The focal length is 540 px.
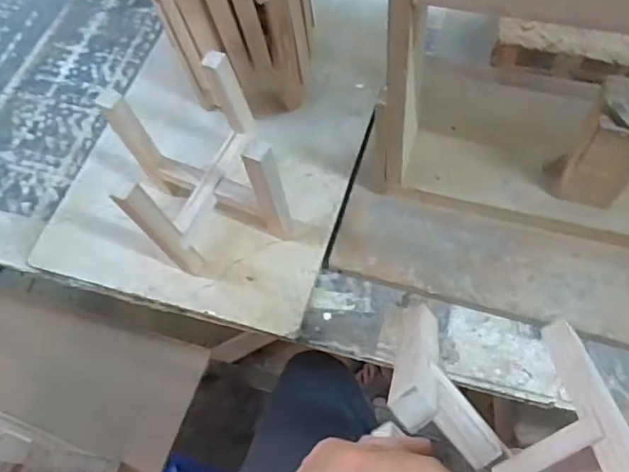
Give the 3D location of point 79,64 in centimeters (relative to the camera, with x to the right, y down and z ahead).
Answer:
(-29.8, -21.9, 71.2)

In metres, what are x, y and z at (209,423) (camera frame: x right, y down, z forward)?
(-0.219, 0.392, 1.147)

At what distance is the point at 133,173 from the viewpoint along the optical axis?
604mm

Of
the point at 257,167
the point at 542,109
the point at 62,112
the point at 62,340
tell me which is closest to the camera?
the point at 257,167

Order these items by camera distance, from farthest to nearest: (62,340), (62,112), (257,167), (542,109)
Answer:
(62,340) > (62,112) > (542,109) > (257,167)

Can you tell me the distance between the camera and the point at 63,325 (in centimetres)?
77.6

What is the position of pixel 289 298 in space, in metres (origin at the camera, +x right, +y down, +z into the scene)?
(-0.024, 0.061, 0.536)

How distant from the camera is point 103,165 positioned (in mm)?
622

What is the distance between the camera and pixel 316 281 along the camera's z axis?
54.6 cm

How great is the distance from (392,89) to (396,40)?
0.160 ft

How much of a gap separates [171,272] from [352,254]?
18.2cm

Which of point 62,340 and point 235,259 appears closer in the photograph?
point 235,259

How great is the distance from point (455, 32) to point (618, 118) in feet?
1.039

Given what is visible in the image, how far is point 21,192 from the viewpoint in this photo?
63.3 cm

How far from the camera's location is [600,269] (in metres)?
0.508

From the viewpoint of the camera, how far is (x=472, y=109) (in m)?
0.594

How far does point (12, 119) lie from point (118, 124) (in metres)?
0.272

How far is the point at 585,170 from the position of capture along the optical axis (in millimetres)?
466

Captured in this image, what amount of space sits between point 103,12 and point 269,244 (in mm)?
430

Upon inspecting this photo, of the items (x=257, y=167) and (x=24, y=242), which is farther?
(x=24, y=242)

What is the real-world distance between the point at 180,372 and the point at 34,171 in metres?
0.300

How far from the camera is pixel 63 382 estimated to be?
736mm

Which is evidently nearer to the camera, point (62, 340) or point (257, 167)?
point (257, 167)
